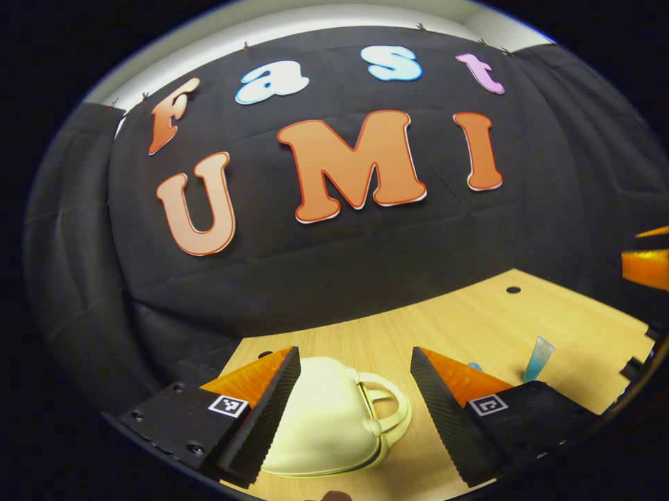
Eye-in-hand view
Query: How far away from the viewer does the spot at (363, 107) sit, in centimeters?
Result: 51.0 cm.
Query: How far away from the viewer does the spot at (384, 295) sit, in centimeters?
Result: 69.2 cm.
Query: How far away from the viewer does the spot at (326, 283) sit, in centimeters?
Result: 68.2 cm.
